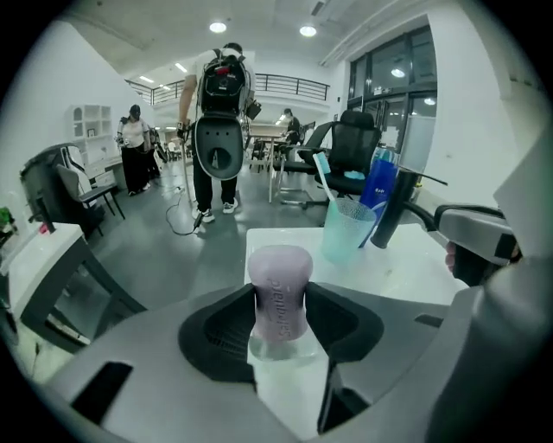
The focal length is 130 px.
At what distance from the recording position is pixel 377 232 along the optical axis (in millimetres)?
249

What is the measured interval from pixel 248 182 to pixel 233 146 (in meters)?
1.259

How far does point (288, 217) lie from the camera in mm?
1252

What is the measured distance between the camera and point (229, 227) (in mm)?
1054

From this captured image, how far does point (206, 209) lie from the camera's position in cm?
103.7

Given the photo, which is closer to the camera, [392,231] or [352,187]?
[392,231]

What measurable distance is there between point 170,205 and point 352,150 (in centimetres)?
206.8

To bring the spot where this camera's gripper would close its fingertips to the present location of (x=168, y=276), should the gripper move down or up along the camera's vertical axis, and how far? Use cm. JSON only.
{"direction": "down", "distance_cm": 29.0}

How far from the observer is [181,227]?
0.979 m

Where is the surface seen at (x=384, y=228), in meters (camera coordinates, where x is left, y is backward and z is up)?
(-0.231, -0.235, -0.018)

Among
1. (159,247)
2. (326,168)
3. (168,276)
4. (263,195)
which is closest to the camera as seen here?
(326,168)

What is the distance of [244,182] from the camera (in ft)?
6.641

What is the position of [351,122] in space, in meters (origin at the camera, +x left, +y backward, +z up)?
(-0.747, -1.022, 0.987)

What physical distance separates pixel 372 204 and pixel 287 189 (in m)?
1.701

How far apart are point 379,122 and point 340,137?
2.917 m

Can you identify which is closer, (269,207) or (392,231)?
(392,231)

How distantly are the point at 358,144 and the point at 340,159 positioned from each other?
0.788 feet

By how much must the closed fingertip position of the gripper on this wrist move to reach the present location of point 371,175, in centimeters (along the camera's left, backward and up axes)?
(-14.8, -7.0, 12.8)

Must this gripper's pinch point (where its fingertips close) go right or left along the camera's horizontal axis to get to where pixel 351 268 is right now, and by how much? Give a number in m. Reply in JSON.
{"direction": "right", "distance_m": 0.129}

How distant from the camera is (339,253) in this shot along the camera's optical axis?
0.206 m

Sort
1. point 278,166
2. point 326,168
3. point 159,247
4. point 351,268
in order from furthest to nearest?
point 278,166, point 159,247, point 351,268, point 326,168

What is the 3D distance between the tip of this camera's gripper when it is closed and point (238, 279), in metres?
0.688

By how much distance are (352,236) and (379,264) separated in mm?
125

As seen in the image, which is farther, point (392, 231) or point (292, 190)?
point (292, 190)

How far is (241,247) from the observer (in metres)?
0.891

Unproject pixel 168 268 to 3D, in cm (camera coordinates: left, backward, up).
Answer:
(69.2, -67.0, -30.9)

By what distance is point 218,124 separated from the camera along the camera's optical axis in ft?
2.262
